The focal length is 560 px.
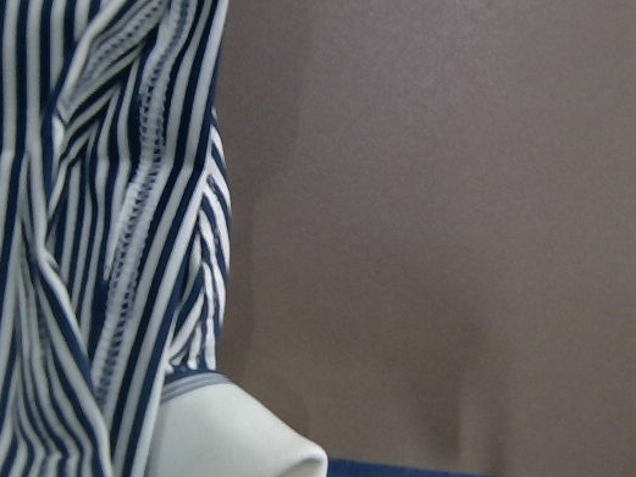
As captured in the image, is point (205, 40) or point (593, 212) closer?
point (205, 40)

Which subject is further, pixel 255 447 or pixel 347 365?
pixel 347 365

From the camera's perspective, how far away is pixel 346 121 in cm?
17.8

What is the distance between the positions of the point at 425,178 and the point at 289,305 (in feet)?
0.194

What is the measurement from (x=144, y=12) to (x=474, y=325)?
0.138 metres

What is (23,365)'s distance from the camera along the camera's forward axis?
154mm

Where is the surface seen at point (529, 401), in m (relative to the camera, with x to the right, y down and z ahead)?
(0.068, 0.052, 0.181)

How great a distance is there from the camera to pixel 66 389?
15.1 cm

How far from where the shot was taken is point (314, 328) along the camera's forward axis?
0.567ft

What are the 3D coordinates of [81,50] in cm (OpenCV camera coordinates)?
(-6.7, -5.3, 15.8)

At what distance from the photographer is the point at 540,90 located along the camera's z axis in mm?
188

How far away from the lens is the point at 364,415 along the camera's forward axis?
0.569 feet

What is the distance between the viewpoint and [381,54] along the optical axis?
0.181 meters

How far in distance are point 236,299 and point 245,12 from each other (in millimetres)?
89

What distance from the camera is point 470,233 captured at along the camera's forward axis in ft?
0.597

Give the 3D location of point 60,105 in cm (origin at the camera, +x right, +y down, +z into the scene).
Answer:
(-7.2, -3.7, 15.8)

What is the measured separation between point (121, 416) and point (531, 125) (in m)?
0.154

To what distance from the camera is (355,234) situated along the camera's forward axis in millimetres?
177

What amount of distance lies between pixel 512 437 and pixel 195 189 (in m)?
0.125

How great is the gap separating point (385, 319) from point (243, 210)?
0.055 meters

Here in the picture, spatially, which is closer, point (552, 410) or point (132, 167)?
point (132, 167)
